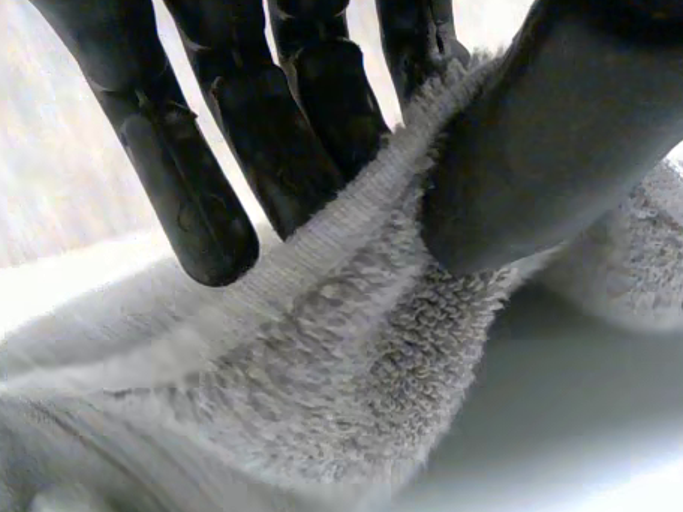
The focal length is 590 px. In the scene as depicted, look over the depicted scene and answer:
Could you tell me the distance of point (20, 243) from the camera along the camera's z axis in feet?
1.90

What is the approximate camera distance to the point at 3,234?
57.2 cm

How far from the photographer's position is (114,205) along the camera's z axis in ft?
1.98

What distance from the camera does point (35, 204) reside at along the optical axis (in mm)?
576

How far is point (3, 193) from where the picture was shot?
1.848ft

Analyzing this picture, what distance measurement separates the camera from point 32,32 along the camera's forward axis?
53.9 cm

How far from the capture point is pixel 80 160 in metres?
0.58

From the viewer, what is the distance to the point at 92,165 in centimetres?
58.6

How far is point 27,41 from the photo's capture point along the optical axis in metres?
0.54
